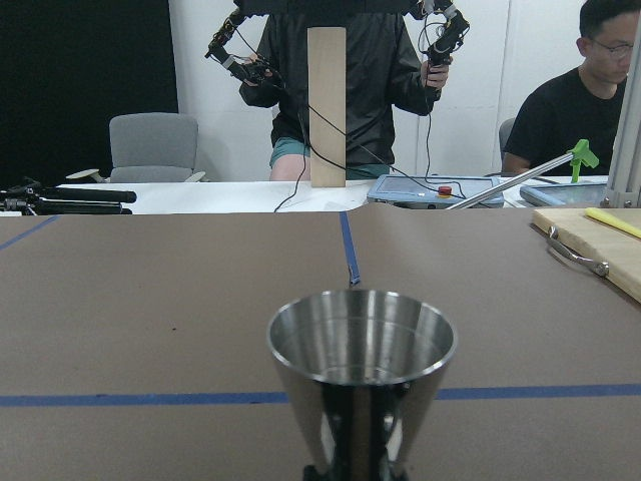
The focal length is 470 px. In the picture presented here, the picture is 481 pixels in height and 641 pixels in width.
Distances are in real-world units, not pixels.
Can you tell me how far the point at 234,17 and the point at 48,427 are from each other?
1171mm

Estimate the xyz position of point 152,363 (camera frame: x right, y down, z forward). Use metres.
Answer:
(-0.113, 0.081, 0.313)

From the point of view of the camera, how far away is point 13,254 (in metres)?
0.52

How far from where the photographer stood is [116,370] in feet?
1.00

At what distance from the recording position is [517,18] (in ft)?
7.62

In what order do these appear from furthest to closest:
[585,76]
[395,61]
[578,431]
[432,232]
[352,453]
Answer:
[395,61] > [585,76] > [432,232] > [578,431] > [352,453]

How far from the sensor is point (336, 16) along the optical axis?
1.12 m

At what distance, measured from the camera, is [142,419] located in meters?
0.26

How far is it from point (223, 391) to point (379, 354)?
15.7 centimetres

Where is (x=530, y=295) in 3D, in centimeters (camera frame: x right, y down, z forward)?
(17.9, 4.4, 39.8)

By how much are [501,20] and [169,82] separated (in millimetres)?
1671

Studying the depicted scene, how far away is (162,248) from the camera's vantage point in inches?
20.65

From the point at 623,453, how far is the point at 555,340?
107 millimetres

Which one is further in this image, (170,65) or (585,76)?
(170,65)

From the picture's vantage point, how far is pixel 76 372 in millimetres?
304

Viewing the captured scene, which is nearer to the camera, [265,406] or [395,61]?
[265,406]

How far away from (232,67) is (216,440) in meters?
1.28

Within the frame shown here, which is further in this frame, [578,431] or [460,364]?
[460,364]

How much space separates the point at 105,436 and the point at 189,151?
6.841 feet

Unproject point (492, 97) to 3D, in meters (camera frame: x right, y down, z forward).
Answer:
(0.898, -0.764, 2.445)

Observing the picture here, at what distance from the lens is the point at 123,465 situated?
0.23 metres

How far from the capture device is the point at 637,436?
0.24 meters

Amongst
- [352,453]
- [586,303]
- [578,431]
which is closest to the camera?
[352,453]
